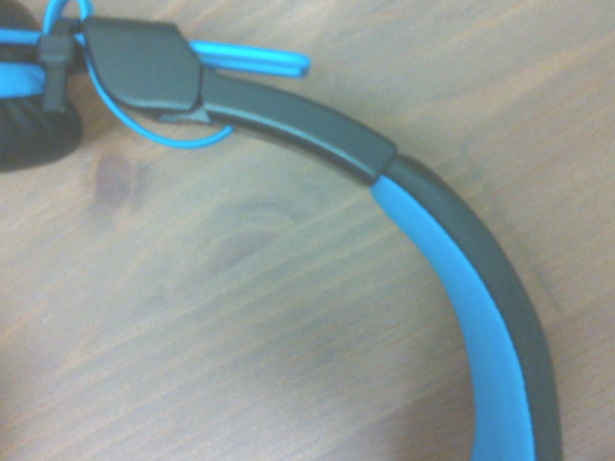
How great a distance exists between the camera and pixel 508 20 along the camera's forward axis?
0.148 m

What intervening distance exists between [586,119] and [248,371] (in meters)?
0.090

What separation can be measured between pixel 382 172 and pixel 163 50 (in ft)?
0.140

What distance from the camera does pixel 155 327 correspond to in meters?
0.158

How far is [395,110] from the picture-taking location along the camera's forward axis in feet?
0.496

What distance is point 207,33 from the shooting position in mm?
155

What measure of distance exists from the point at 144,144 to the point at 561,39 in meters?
0.092

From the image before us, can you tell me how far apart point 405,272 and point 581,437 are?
5.0 centimetres

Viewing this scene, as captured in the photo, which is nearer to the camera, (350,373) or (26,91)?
(26,91)

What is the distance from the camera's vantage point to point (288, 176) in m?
0.154

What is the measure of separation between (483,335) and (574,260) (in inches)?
1.35

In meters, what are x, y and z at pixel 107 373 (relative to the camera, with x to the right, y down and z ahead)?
(-0.044, 0.031, 0.159)

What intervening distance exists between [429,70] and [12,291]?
104 mm

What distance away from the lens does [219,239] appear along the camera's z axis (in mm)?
156

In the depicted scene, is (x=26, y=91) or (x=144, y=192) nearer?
(x=26, y=91)

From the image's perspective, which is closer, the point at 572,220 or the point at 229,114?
the point at 229,114

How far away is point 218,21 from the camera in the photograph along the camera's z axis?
0.507 ft

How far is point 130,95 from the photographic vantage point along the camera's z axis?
0.394 feet

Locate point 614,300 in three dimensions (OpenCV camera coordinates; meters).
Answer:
(0.064, 0.015, 0.148)

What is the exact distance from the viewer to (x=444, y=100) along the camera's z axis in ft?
0.493

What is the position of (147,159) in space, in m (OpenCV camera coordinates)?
(-0.035, -0.016, 0.157)
